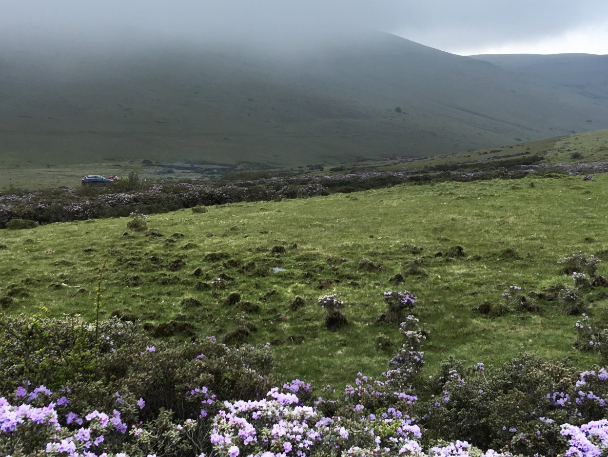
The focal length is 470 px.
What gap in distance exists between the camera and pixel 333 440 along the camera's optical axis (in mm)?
5716

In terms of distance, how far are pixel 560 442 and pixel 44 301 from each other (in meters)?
14.6

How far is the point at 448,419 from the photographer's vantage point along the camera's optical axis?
7841 mm

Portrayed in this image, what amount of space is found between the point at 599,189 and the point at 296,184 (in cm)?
2656

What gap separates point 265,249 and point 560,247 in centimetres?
1224

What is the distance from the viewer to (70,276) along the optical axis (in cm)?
1749

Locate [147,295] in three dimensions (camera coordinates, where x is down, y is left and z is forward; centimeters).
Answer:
(233, 541, 1583)

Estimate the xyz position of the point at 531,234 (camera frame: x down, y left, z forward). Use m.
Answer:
(0.29, -10.41, 22.28)

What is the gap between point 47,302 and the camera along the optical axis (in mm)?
14743

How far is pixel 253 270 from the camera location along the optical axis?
18268mm

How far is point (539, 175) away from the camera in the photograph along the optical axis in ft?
141

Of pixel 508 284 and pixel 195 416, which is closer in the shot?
pixel 195 416

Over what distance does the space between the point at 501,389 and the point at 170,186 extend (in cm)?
4650

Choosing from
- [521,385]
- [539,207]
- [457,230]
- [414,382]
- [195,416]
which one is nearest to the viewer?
[195,416]

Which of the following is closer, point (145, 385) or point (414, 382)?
point (145, 385)

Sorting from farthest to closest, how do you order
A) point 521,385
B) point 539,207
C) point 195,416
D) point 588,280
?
point 539,207, point 588,280, point 521,385, point 195,416

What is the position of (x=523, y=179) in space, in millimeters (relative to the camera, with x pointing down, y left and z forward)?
(-3869, -17624, 39150)

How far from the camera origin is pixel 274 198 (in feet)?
135

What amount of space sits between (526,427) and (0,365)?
7.75m

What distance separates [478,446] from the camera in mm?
7108

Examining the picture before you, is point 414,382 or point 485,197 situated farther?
point 485,197

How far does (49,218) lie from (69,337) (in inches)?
1148

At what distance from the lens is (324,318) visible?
13.7 m
